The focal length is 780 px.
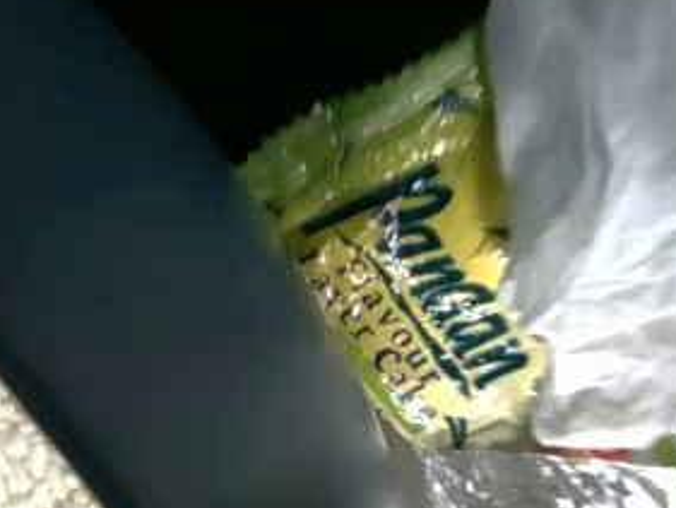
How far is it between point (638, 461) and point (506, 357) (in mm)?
34

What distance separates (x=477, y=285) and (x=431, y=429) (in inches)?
1.23

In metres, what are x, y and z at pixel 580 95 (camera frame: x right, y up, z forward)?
(0.030, 0.020, 0.097)

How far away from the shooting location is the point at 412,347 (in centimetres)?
13.2

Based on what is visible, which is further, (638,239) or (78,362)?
(638,239)

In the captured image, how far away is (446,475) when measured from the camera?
14.5 centimetres

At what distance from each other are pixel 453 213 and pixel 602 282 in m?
0.026

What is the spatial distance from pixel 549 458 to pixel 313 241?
0.192ft

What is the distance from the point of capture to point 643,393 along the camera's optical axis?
0.372 feet

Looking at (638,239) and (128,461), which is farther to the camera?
(638,239)

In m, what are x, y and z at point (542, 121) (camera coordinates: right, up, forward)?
(0.027, 0.017, 0.101)

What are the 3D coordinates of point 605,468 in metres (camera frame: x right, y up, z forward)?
(0.049, -0.039, 0.137)

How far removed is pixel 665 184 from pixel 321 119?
0.174 ft

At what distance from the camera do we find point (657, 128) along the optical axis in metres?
0.096

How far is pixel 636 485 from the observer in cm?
13.7

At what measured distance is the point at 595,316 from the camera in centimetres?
11.0

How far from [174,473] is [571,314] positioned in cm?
7.4

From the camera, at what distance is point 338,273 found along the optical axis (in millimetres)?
130

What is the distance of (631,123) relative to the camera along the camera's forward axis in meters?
0.097

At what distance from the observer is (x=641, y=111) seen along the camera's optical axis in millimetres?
96
